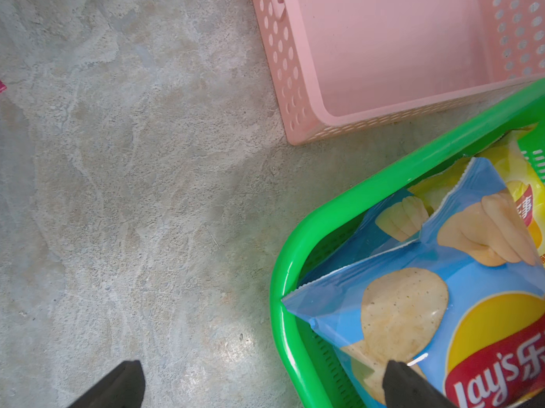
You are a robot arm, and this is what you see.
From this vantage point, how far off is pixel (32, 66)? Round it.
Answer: 0.21 meters
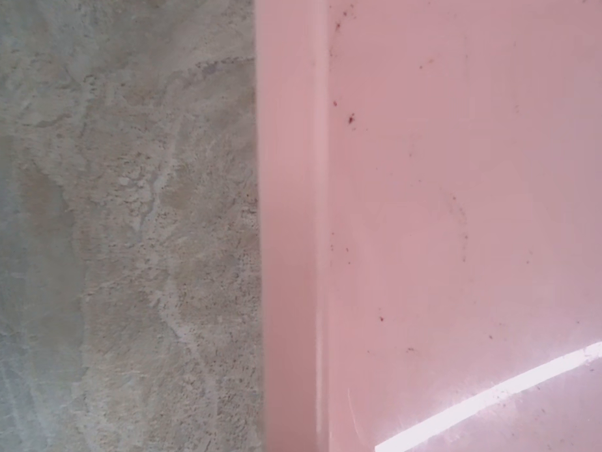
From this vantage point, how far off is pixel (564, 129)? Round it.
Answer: 0.14 meters
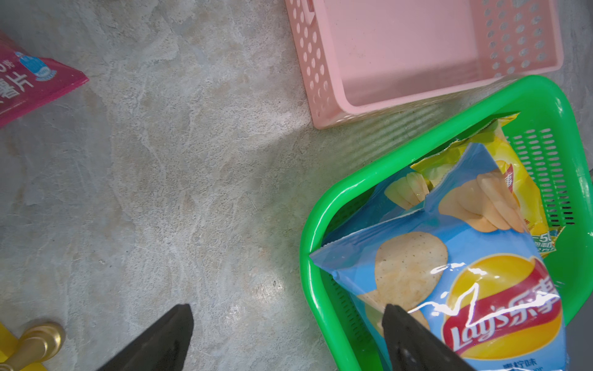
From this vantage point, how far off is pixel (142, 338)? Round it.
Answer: 0.07 meters
